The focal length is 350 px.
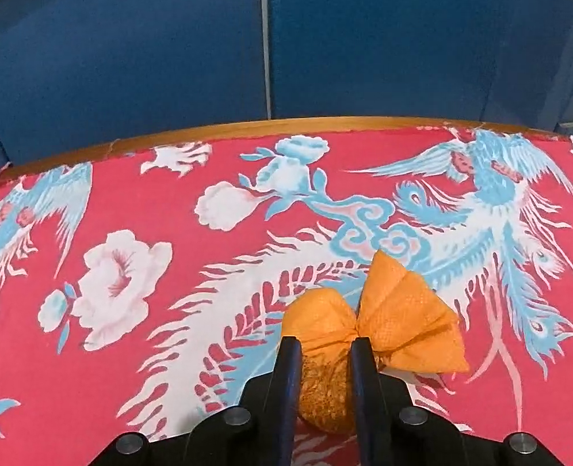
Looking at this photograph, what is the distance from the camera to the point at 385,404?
79mm

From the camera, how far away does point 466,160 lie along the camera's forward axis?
0.219 meters

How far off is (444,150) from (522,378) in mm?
163

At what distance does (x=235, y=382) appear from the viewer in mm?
136

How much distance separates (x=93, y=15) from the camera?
30.2cm

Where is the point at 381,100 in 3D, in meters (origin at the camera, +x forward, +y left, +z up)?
(0.542, -0.150, 0.220)

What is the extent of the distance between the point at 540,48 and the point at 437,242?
719 mm

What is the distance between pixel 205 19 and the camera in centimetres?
36.2

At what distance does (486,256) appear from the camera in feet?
0.549

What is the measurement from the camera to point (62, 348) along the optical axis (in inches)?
5.83

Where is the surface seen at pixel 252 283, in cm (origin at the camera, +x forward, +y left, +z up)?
(16.7, 1.6, -2.4)

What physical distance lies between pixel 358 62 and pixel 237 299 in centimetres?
44.2

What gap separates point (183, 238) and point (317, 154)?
0.101m

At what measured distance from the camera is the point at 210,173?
0.223m

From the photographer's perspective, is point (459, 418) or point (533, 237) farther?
point (533, 237)

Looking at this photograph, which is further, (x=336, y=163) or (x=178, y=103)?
(x=178, y=103)

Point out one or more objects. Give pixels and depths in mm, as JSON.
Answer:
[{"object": "orange crumpled wrapper", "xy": [382, 323], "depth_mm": 124}, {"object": "red flowered tablecloth", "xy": [106, 208], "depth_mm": 211}]
